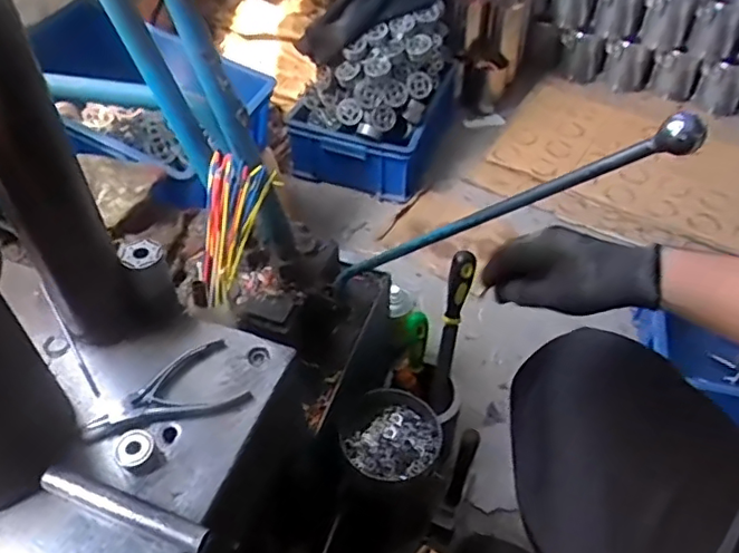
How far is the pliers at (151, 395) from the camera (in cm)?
55.0
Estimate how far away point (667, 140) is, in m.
0.561
